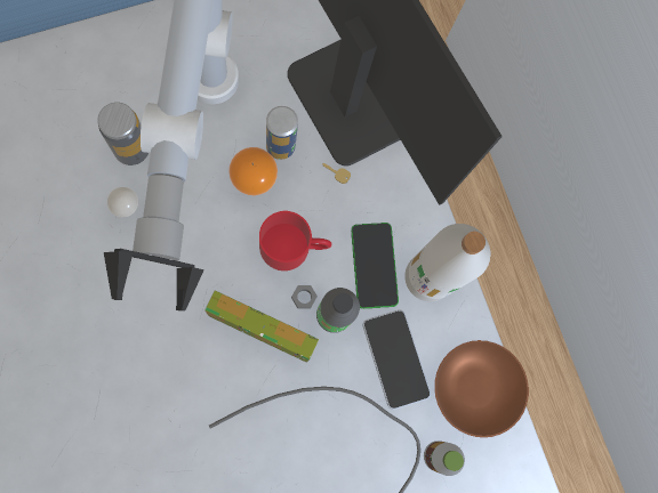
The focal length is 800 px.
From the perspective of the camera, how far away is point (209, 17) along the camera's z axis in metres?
1.12

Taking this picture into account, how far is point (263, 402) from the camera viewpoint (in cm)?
133.5

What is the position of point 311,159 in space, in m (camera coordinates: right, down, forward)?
(-0.032, -0.157, 1.431)

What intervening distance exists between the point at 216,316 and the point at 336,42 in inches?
21.96

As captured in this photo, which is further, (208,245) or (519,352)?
(519,352)

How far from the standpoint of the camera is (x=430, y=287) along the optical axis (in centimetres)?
127.5

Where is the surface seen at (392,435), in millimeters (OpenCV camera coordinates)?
(107, 319, 1347)

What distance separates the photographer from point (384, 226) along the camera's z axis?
4.620 feet

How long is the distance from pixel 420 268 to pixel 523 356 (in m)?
0.90

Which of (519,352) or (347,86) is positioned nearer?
(347,86)

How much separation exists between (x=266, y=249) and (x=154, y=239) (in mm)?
330

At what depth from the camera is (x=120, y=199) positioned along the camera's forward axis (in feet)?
4.38

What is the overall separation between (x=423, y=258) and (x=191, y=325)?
1.364ft

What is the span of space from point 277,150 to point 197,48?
0.30 meters

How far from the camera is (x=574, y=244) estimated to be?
183.0 centimetres

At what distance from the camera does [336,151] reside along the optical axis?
142.7cm

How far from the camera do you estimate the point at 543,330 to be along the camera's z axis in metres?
2.06

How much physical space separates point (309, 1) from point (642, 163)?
0.68 metres

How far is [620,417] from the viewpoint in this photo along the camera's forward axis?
1.88m

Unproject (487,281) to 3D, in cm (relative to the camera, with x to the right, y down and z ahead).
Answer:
(41.2, 9.1, 207.9)
